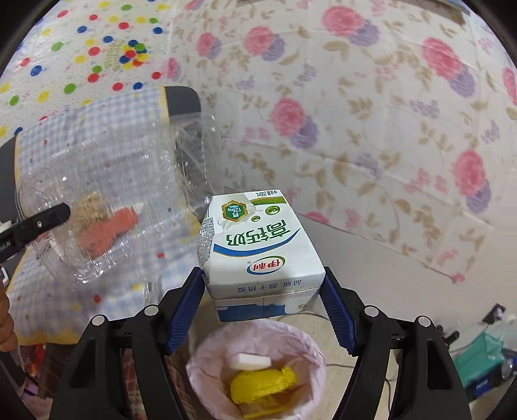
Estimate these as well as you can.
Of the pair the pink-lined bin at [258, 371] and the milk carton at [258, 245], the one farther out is the pink-lined bin.
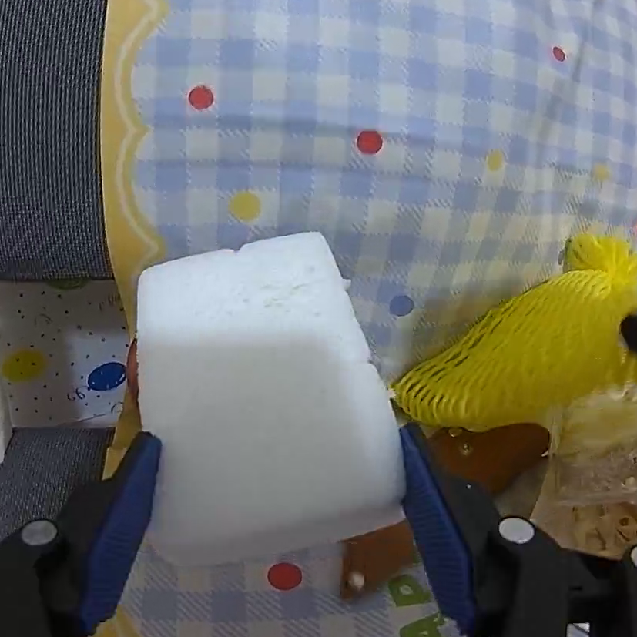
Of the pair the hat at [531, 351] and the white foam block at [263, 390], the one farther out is the hat.
